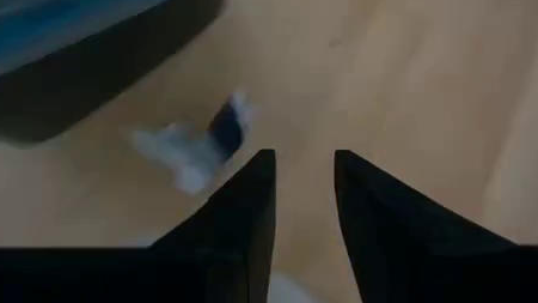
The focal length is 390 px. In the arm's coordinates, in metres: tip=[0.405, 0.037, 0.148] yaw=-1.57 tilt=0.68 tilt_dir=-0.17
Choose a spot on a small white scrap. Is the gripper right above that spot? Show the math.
Small white scrap: at (193, 140)
Spot straight below the gripper: (260, 202)
Error right in the image ≈ -0.044 m
Error up in the image ≈ 0.039 m
Image right, in the arm's axes = (cos(yaw), sin(yaw)) = (cos(-1.57), sin(-1.57)) = (0.001, -1.000)
Image up, in the arm's axes = (-sin(yaw), cos(yaw)) = (1.000, 0.001)
Move = error right * image right + error up * image up = -0.044 * (0.001, -1.000) + 0.039 * (1.000, 0.001) = (0.039, 0.044) m
Goal = tip + move = (0.405, 0.037) + (0.039, 0.044) = (0.444, 0.081) m
Length of the move = sqrt(0.039^2 + 0.044^2) = 0.059 m
Lined up (within 0.02 m)? 0.059 >= 0.02, so no
